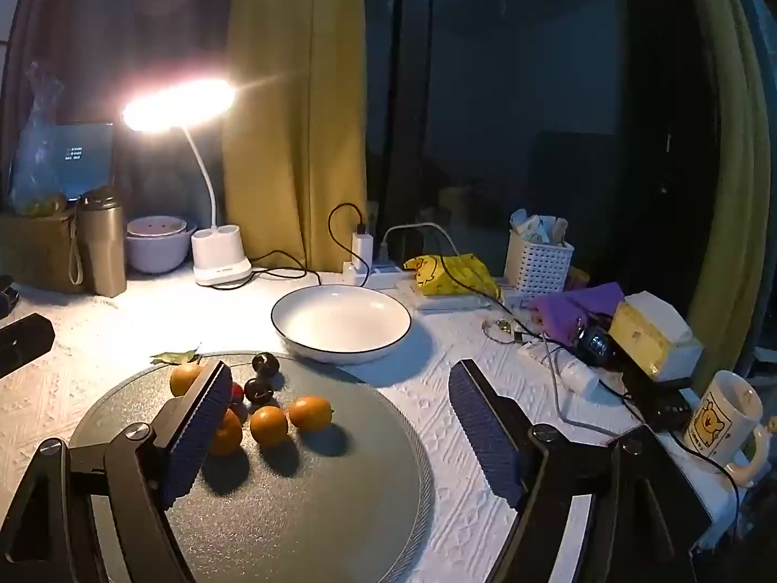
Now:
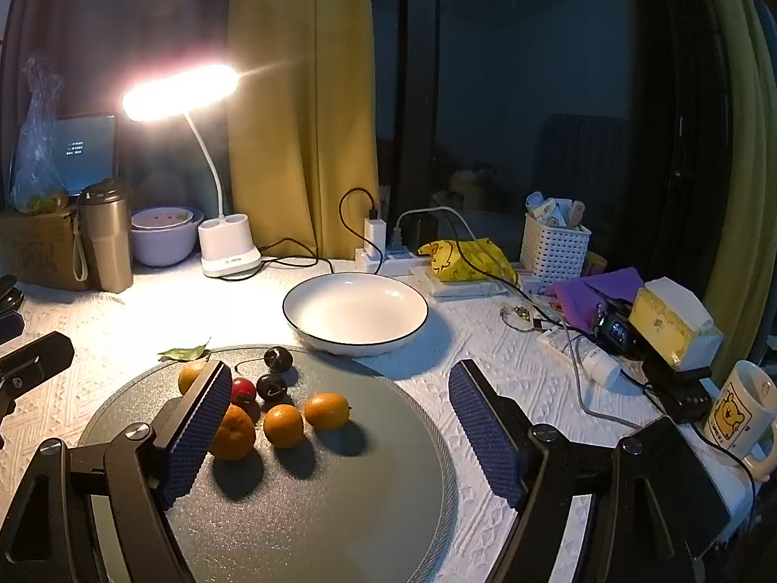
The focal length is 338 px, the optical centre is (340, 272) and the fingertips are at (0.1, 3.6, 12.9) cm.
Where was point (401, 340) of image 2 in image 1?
[383, 349]
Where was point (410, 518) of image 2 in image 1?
[388, 515]
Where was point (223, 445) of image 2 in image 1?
[214, 443]
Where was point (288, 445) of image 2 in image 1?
[273, 444]
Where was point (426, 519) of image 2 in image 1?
[403, 517]
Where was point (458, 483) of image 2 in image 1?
[435, 484]
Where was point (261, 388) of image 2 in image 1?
[249, 391]
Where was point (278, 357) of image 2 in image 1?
[265, 362]
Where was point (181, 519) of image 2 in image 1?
[171, 512]
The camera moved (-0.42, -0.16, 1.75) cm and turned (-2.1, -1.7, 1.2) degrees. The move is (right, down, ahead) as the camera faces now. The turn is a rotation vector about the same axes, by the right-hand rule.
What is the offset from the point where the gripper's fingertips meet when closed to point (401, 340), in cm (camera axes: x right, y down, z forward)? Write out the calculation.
Match in image 1: (383, 349)
Lens distortion: small
Corrected for the turn = (383, 349) rotated by (2.1, 1.7, -1.2) degrees = (394, 335)
Shift in x = 394 - 401 = -7 px, too small to triangulate
Estimated depth ≈ 34.2 cm
Right of the camera ≈ 6.3 cm
Down from the camera ≈ 7.0 cm
Offset = (right, down, depth) - fingertips = (6.3, 7.0, 34.2) - (0.1, 3.6, 12.9) = (6.2, 3.4, 21.3) cm
Between the fingers? no
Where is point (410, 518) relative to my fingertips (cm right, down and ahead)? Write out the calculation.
Match in image 1: (388, 515)
Lens distortion: too large to triangulate
Estimated depth ≈ 18.4 cm
Right of the camera ≈ 4.9 cm
Down from the camera ≈ 17.0 cm
Offset = (right, down, depth) - fingertips = (4.9, 17.0, 18.4) - (0.1, 3.6, 12.9) = (4.8, 13.4, 5.5) cm
Between the fingers? no
